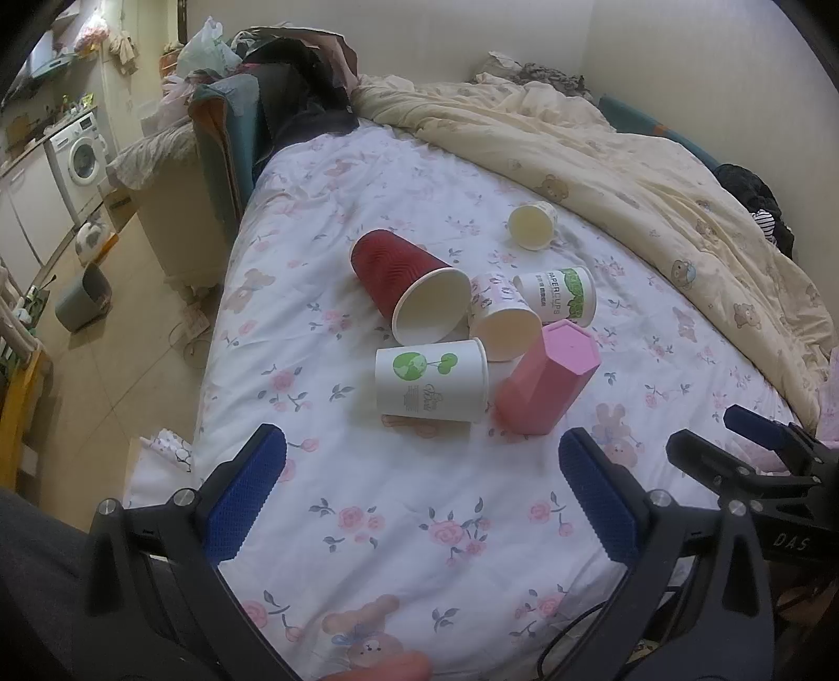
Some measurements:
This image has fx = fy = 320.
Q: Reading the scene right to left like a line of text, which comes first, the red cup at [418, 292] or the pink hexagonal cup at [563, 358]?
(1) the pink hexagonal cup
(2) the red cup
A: 1
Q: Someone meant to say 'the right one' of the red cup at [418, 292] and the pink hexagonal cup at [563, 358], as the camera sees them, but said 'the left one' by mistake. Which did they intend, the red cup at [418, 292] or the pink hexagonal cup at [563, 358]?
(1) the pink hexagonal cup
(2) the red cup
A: 1
